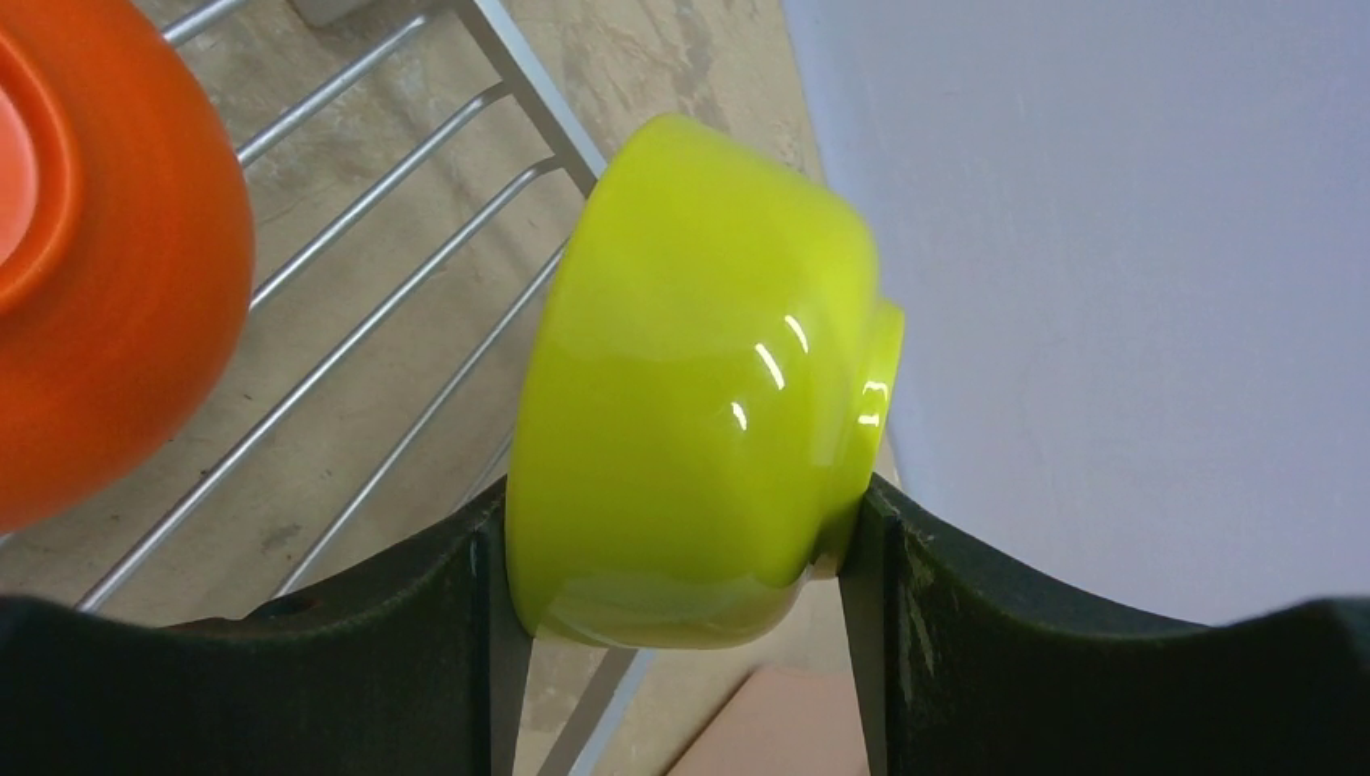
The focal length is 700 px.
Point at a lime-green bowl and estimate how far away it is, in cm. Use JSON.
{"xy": [711, 371], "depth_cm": 10.2}
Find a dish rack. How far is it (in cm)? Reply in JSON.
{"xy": [139, 558], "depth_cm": 16.5}
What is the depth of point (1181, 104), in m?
0.324
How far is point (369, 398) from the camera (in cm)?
21.6
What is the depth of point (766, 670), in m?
0.363
